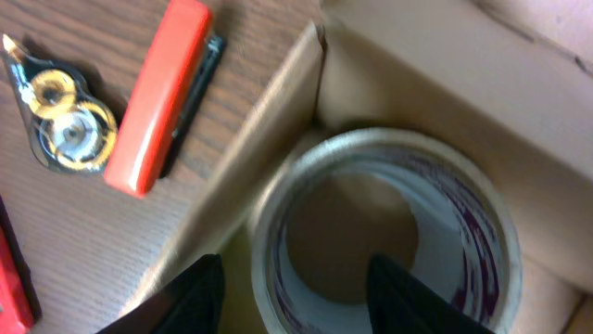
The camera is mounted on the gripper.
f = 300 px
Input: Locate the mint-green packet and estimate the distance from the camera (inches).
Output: Mint-green packet not found.
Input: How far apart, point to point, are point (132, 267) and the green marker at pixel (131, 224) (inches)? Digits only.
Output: No green marker in this image.
